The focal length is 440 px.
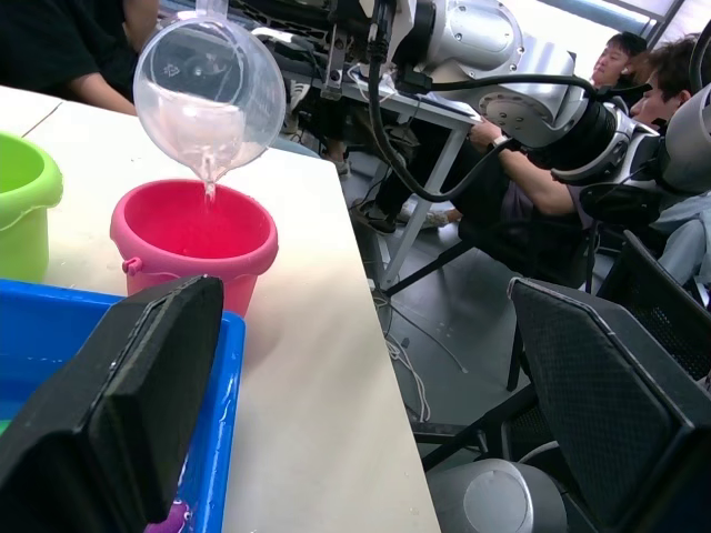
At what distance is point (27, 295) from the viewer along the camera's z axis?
22.2 cm

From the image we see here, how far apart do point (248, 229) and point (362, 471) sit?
0.19 m

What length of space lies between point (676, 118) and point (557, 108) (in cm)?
7.8

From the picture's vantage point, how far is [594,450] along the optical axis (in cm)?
6.9

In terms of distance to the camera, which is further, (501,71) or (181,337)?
(501,71)

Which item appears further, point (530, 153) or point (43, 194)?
point (530, 153)

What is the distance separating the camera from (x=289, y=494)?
24.6 cm

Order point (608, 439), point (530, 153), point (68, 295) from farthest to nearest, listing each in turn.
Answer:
1. point (530, 153)
2. point (68, 295)
3. point (608, 439)

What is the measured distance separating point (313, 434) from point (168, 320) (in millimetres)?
237

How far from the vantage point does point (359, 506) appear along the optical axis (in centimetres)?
25.2

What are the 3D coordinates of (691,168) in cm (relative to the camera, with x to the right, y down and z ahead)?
(22.7, -6.7, 28.9)

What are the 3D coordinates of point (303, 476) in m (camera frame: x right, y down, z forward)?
(-0.029, 0.123, 0.258)

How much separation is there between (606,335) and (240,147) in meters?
0.27

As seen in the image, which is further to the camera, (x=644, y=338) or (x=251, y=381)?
(x=251, y=381)

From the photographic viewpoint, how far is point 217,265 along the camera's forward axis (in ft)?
0.88

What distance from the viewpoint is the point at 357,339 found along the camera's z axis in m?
0.38

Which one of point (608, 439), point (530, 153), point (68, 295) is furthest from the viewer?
point (530, 153)

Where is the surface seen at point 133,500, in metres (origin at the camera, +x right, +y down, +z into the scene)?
(-0.031, 0.033, 0.063)

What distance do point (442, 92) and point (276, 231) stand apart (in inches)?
6.26

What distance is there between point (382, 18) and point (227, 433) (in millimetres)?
237

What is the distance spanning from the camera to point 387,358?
37.1cm

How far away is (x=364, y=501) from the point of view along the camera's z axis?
10.09 inches

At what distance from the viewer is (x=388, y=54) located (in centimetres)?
28.4
